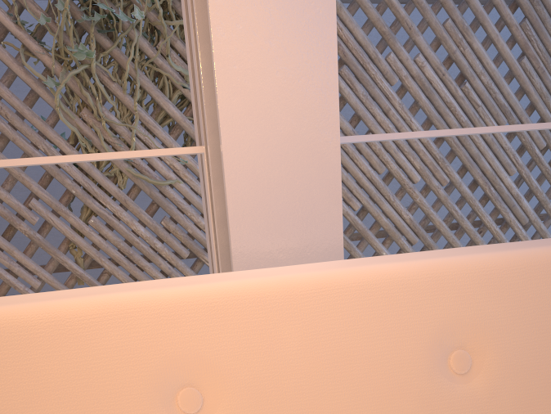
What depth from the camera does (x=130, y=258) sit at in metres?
2.41

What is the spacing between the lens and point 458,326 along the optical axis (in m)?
0.55

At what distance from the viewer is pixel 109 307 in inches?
19.5

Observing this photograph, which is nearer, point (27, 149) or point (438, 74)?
point (27, 149)

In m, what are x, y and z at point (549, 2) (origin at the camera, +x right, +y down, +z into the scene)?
(1.01, -0.68, 3.06)

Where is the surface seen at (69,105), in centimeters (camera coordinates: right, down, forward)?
(-64, -29, 239)

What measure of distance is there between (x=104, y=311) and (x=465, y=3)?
273cm

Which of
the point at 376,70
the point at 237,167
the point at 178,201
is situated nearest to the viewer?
the point at 237,167

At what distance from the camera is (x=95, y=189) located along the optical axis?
2379mm

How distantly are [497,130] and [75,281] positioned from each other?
5.45 ft

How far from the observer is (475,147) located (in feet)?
9.64

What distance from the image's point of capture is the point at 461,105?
293 centimetres

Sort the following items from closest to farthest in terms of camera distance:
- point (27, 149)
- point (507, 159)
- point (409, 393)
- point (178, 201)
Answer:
point (409, 393), point (27, 149), point (178, 201), point (507, 159)

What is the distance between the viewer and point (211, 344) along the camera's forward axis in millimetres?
501

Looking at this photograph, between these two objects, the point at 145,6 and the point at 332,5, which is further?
the point at 145,6

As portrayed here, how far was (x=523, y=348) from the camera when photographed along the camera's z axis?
1.83 feet

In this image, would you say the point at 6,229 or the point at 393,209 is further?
the point at 393,209

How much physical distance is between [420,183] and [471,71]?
1391 mm

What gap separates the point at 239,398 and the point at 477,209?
8.52 feet

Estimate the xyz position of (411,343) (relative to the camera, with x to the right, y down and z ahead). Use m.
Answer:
(0.11, 0.10, 0.54)

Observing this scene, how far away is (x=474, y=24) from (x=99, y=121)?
1.46 m

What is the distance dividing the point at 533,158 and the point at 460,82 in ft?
1.41

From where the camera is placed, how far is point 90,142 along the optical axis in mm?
2382
